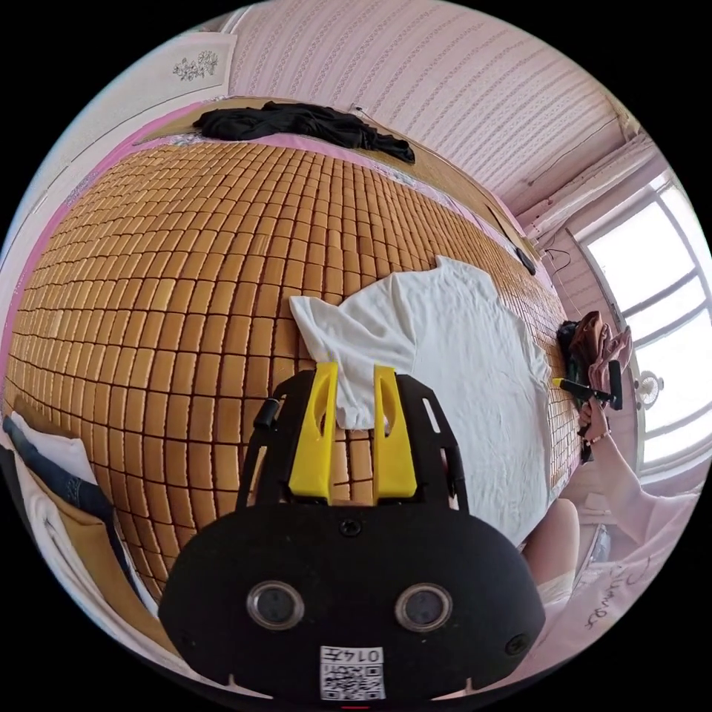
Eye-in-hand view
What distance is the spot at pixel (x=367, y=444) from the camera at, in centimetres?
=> Roughly 19.1 cm.
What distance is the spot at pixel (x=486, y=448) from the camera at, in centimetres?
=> Roughly 25.6 cm.
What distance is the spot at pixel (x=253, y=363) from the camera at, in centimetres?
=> Roughly 17.1 cm.
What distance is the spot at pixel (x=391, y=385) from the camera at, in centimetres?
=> Roughly 10.3 cm.
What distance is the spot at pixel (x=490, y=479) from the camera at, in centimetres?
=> Roughly 24.5 cm.
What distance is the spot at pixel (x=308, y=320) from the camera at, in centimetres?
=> Roughly 19.7 cm.
